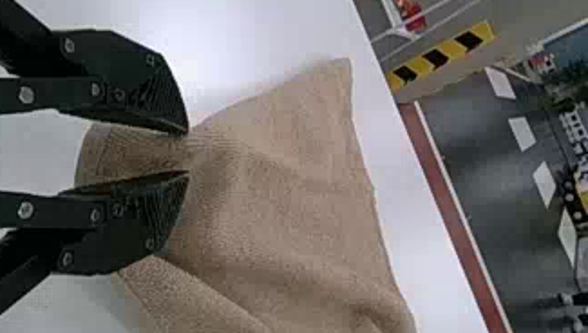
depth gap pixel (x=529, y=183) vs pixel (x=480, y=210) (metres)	2.08
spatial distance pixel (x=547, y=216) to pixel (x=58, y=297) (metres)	6.62
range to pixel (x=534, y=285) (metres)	3.78
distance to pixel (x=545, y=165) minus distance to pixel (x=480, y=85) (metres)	1.87
